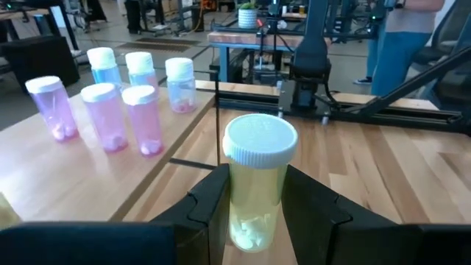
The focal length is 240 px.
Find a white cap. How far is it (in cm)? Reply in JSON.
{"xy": [260, 136], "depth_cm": 8.9}
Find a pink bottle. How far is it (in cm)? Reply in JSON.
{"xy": [45, 87], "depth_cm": 21.6}
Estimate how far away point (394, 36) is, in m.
1.473
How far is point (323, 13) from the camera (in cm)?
47.9
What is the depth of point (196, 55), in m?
3.809
